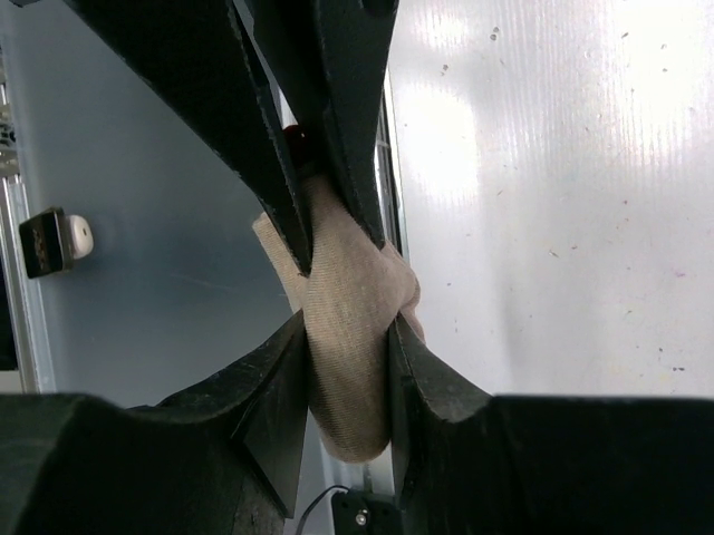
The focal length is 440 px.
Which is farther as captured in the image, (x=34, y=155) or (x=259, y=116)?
(x=34, y=155)

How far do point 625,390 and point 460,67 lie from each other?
0.857ft

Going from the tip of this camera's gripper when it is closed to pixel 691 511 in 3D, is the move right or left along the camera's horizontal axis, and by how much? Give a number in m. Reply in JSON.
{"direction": "right", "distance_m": 0.027}

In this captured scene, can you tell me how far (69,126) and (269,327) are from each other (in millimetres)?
359

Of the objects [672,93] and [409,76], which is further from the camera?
[409,76]

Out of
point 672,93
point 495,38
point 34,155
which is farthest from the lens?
point 34,155

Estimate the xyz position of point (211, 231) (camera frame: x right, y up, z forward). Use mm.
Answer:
(-155, 34, 440)

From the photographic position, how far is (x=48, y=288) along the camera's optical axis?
0.570 meters

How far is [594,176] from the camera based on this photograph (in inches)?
11.70

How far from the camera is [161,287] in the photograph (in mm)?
478

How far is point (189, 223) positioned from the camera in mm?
452

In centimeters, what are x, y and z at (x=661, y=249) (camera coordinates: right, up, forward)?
(19.3, 1.1, 28.5)

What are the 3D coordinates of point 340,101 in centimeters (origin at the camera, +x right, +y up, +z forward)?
(-0.5, 3.1, 8.4)

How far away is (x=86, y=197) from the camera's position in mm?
518

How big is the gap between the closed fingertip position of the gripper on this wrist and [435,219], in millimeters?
214

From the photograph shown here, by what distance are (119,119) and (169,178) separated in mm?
100

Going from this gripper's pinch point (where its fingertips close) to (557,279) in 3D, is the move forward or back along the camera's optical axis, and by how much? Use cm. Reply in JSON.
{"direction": "forward", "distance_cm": 16.4}

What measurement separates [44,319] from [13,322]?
0.066 metres

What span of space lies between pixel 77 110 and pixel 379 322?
0.556 metres

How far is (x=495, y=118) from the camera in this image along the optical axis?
321mm

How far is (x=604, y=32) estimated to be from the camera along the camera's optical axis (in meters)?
0.286

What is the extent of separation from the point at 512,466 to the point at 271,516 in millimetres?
68

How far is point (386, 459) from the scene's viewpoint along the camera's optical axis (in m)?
0.383

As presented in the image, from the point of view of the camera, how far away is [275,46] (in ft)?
0.278

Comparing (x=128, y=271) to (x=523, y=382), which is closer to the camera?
(x=523, y=382)

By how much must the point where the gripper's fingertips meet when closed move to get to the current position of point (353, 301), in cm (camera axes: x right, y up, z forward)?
(0.2, 0.9, -3.1)

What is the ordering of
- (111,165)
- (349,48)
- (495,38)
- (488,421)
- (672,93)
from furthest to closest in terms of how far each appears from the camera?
1. (111,165)
2. (495,38)
3. (672,93)
4. (349,48)
5. (488,421)
